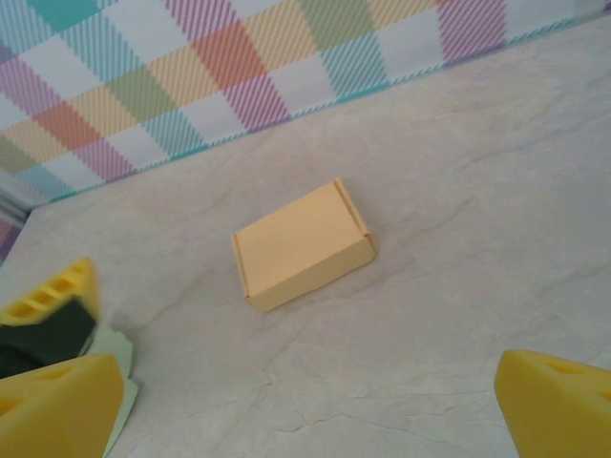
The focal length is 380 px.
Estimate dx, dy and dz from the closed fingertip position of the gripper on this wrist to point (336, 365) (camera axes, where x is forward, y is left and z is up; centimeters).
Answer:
(28.3, -3.4, -10.1)

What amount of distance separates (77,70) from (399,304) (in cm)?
60.8

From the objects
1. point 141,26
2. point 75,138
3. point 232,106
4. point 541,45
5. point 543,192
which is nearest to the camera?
point 543,192

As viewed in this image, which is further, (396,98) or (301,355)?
(396,98)

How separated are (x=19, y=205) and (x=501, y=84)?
999 millimetres

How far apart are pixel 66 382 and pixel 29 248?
83.8 cm

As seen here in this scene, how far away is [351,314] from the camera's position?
39.9 centimetres

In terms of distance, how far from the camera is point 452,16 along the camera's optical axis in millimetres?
528

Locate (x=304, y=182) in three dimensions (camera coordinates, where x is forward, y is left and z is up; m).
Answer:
(0.540, -0.004, 0.068)

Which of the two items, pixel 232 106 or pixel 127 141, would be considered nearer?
pixel 232 106

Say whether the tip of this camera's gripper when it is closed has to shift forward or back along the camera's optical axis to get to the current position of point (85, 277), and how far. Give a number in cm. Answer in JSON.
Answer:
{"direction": "forward", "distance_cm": 13.1}

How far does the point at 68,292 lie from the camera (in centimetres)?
21.3

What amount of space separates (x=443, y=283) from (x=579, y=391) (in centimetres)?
32.5

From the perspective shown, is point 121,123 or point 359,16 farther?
point 121,123

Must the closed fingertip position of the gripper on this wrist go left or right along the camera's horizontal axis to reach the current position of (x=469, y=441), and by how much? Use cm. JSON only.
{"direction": "right", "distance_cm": 13.4}

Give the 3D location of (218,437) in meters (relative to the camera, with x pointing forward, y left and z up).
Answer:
(0.381, 0.085, -0.212)

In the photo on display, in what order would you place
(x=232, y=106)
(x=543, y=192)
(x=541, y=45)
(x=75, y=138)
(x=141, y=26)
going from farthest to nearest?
(x=75, y=138) → (x=232, y=106) → (x=141, y=26) → (x=541, y=45) → (x=543, y=192)

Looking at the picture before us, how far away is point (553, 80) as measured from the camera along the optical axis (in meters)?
0.466

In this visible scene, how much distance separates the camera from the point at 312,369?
38.2 cm

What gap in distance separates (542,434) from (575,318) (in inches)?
11.99

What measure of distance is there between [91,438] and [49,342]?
0.460 feet

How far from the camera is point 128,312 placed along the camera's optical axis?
53.4cm

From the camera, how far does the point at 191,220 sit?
59.3 centimetres

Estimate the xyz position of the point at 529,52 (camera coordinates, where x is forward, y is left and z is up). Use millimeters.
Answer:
(509, -313, 244)

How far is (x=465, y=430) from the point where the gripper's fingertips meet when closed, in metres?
0.281

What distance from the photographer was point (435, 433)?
31.1 cm

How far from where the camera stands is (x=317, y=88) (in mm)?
621
